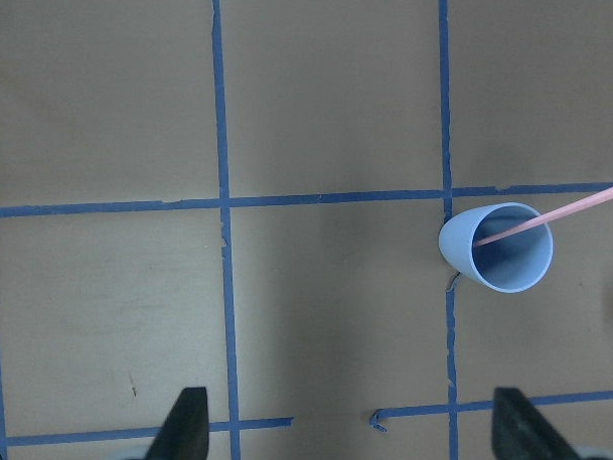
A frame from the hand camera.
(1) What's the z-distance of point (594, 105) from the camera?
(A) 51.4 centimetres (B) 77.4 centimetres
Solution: (A)
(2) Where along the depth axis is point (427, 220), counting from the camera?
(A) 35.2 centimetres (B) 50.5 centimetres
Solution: (B)
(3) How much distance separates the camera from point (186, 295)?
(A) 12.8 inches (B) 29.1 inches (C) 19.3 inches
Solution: (C)
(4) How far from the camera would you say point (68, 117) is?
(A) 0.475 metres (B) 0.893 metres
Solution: (A)
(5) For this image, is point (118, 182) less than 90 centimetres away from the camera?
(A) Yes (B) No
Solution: (A)
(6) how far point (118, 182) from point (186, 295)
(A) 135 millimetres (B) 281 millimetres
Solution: (A)
